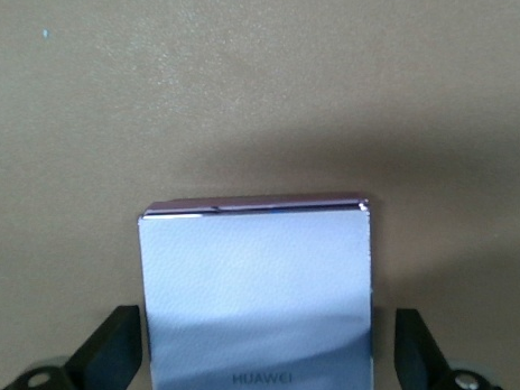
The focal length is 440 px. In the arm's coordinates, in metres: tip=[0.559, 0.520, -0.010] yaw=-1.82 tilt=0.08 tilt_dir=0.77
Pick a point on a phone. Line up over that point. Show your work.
Phone: pixel (257, 282)
Spot straight below the gripper: (272, 319)
Gap right in the picture: about -0.002 m
Gap up in the picture: about 0.023 m
Picture right, in the arm's axes = (cos(yaw), sin(yaw)) = (cos(-1.82), sin(-1.82)) = (-0.247, -0.969)
Picture up, in the arm's axes = (-sin(yaw), cos(yaw)) = (0.969, -0.247)
Move = gap right * picture right + gap up * picture up = -0.002 * (-0.247, -0.969) + 0.023 * (0.969, -0.247) = (0.023, -0.004) m
Target = tip + move = (0.559, 0.520) + (0.023, -0.004) = (0.582, 0.516) m
Length of the move = sqrt(0.023^2 + (-0.004)^2) = 0.023 m
Lined up already (within 0.02 m)? 0.023 >= 0.02, so no
